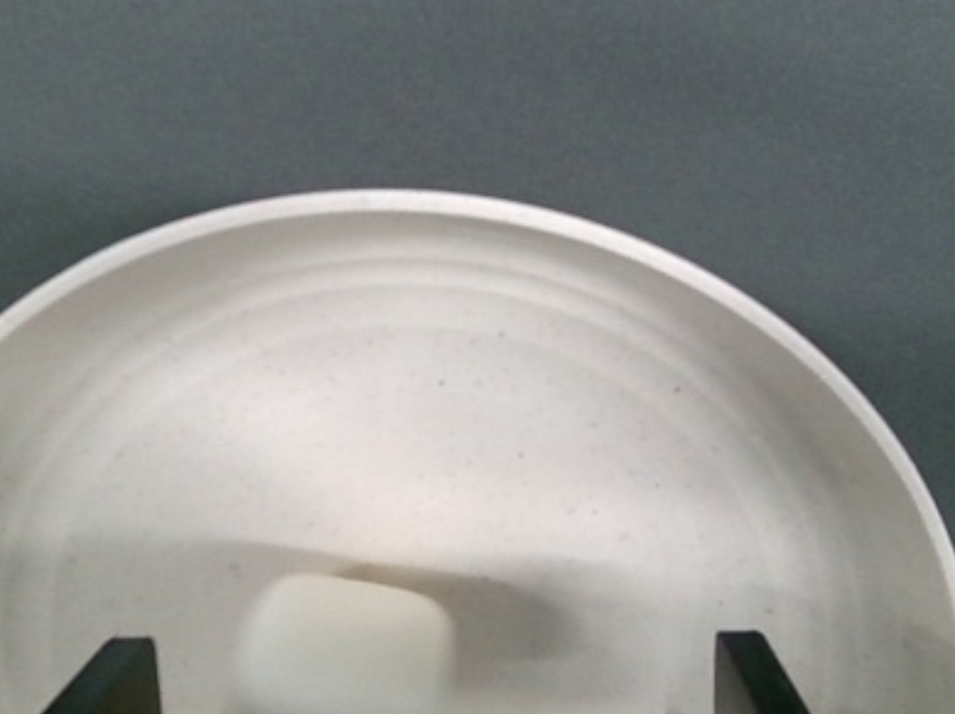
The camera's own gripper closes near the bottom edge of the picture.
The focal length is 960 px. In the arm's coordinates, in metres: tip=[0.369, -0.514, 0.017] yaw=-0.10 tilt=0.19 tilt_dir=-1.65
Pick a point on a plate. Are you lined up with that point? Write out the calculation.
Plate: pixel (489, 406)
Where the gripper would land: (446, 633)
Offset right in the image ~ 0.010 m
Offset up in the image ~ 0.045 m
Image right, in the arm's axes = (cos(yaw), sin(yaw)) = (cos(-0.10), sin(-0.10)) = (0.995, -0.100)
Image up, in the arm's axes = (-sin(yaw), cos(yaw)) = (0.100, 0.995)
Move = offset right * image right + offset up * image up = 0.010 * (0.995, -0.100) + 0.045 * (0.100, 0.995) = (0.014, 0.044) m
Goal = tip + move = (0.369, -0.514) + (0.014, 0.044) = (0.383, -0.470) m
Distance to move = sqrt(0.014**2 + 0.044**2) = 0.046 m
Lined up (within 0.02 m)? 0.046 >= 0.02, so no
